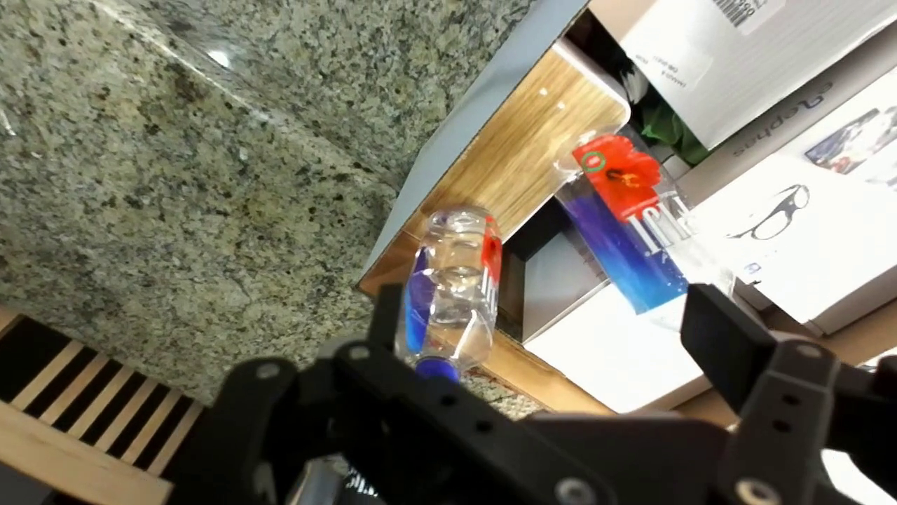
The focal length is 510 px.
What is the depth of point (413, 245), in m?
0.39
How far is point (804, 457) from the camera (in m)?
0.08
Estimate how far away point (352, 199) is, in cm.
51.6
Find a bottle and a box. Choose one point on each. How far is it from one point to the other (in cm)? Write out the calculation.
Bottle: pixel (446, 325), depth ≈ 34.0 cm
Box: pixel (727, 53), depth ≈ 31.4 cm
Gap in the image plane ≈ 24.1 cm
Depth gap = 34.0 - 31.4 = 2.6 cm
Distance = sqrt(gap in the image plane^2 + depth gap^2) = sqrt(24.1^2 + 2.6^2) = 24.2 cm
